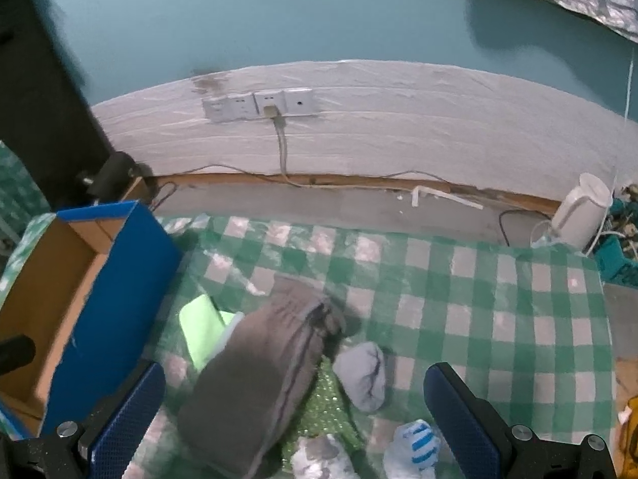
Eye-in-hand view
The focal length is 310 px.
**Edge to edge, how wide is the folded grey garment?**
Best guess: 9.8 cm.

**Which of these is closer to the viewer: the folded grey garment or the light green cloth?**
Pretty sure it's the folded grey garment.

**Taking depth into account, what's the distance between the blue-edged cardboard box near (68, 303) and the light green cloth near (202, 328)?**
It comes to 29.2 cm.

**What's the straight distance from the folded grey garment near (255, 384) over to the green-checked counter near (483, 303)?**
My estimate is 26.4 cm.

